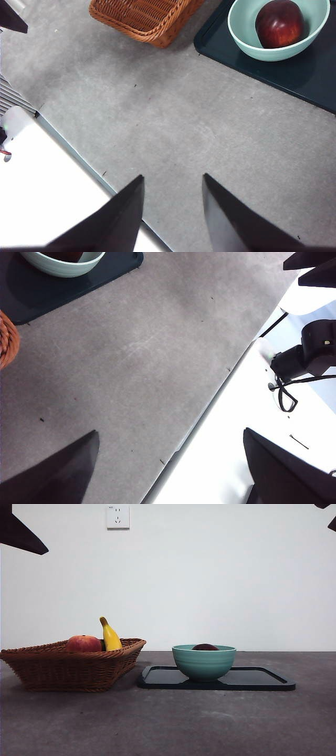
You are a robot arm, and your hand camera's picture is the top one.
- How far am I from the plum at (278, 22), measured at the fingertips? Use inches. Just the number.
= 10.7
